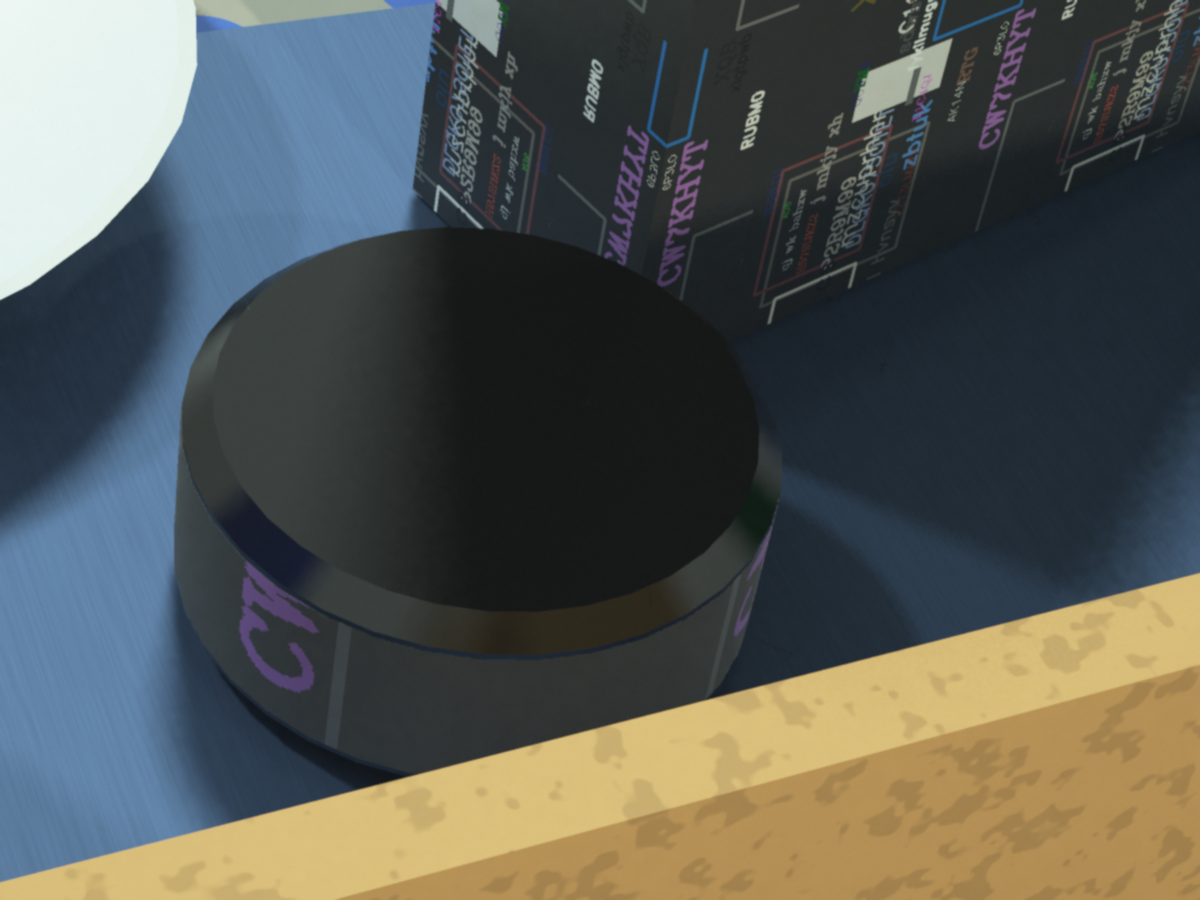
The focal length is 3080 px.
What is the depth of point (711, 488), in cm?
42.6
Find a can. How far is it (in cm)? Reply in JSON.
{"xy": [469, 496], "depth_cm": 41.9}
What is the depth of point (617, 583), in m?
0.41
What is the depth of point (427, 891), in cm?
20.5
